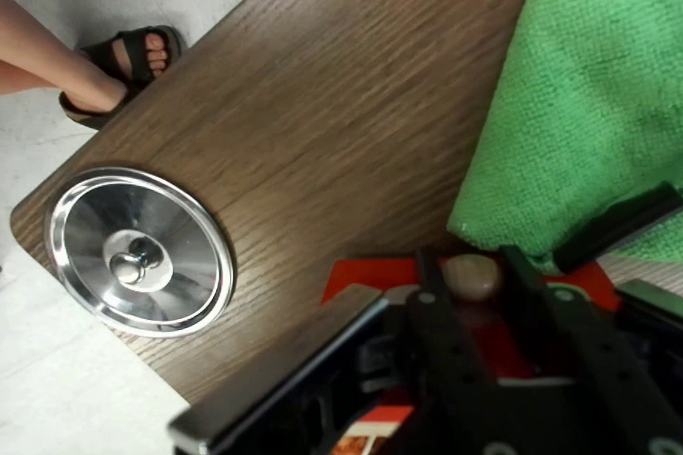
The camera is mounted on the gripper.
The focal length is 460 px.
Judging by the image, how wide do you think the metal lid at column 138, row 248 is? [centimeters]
9.8 centimeters.
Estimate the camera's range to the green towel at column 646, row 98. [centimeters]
16.6 centimeters.
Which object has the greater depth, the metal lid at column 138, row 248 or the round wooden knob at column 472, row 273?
The metal lid.
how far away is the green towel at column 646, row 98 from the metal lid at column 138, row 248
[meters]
0.239 meters.
